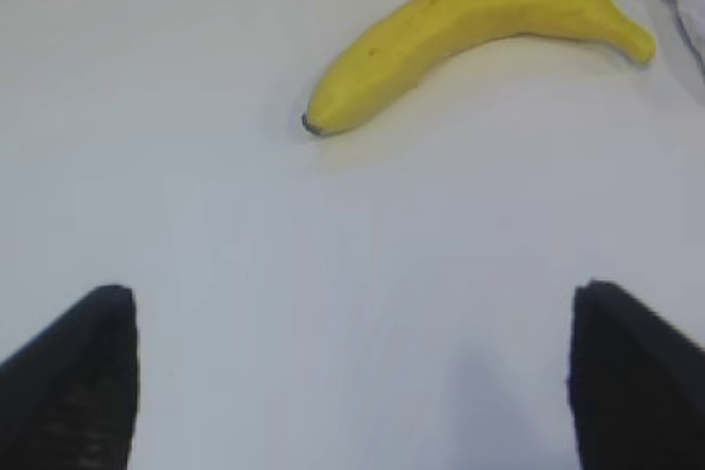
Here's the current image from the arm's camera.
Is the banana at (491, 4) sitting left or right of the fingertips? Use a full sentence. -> Measured against the claw, the banana at (491, 4) lies right.
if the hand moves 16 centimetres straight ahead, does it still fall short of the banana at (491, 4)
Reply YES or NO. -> YES.
